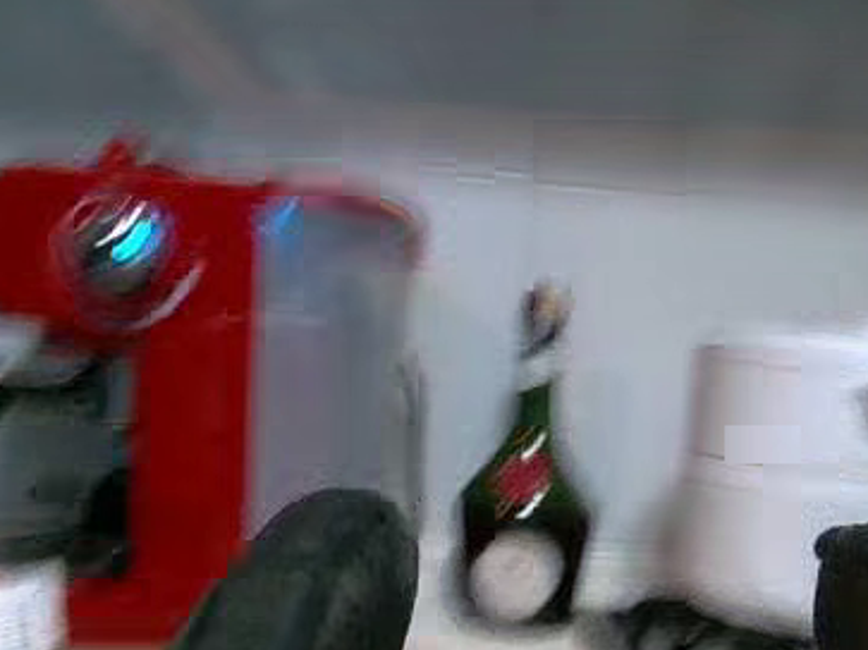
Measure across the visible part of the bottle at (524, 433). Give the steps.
True span ≈ 23.0 cm
Edges: (524, 299), (524, 624)
Apparent span = 624 - 299 = 325 px
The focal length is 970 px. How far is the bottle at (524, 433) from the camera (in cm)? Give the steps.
Depth = focal length * true span / apparent span = 970 * 23.0 / 325 = 68.6 cm
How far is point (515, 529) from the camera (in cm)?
66.2
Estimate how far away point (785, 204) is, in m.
0.808
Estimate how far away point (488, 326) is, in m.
0.780
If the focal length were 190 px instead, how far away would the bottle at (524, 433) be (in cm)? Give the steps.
Depth = focal length * true span / apparent span = 190 * 23.0 / 325 = 13.4 cm
